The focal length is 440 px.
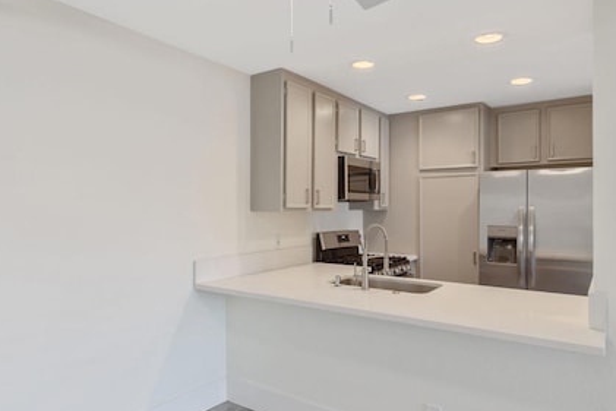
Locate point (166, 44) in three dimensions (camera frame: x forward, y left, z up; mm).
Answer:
(2617, 855, 962)

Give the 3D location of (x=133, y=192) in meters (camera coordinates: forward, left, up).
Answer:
(2.44, 0.99, 0.07)

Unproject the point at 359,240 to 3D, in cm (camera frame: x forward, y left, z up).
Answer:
(445, -51, -36)

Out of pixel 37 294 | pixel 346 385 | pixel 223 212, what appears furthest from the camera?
pixel 223 212

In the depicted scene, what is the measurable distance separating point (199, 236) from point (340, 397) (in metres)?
1.32

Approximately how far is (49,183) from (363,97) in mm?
2615

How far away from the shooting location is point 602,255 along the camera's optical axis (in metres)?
1.80

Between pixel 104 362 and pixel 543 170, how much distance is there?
3.42 m

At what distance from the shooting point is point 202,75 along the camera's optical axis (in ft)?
9.39

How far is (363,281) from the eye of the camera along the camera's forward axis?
8.80 feet

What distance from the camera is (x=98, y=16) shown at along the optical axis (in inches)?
88.9

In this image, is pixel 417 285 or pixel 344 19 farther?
pixel 417 285

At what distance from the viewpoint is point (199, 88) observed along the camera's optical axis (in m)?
2.84

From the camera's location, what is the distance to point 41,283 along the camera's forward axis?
80.1 inches

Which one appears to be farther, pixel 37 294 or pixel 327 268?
pixel 327 268

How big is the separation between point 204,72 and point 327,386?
6.99 ft

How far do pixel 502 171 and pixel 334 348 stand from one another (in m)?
2.33

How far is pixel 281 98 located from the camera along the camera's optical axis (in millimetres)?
3081

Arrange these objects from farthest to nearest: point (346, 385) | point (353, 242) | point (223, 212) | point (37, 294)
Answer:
1. point (353, 242)
2. point (223, 212)
3. point (346, 385)
4. point (37, 294)

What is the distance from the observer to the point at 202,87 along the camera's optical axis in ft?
9.38

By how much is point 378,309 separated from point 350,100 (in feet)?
7.38

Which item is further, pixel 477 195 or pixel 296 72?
pixel 477 195

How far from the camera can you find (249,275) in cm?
313
